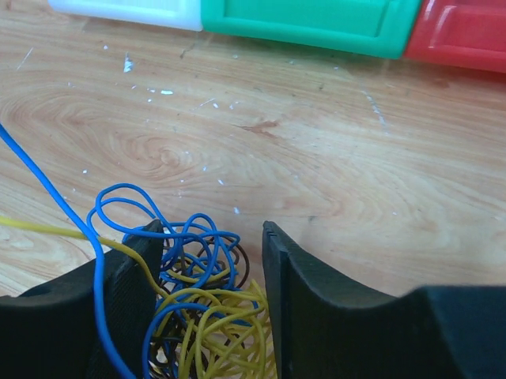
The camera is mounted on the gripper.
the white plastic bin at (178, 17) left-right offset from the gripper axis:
left 0.03 metres
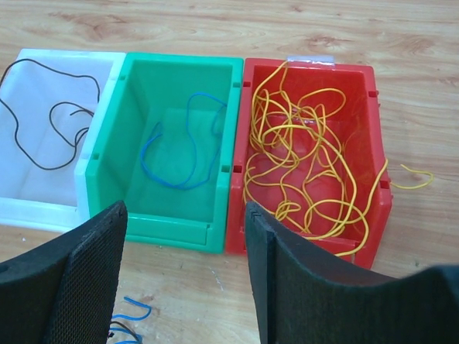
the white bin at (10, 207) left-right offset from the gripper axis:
left 0.17 metres
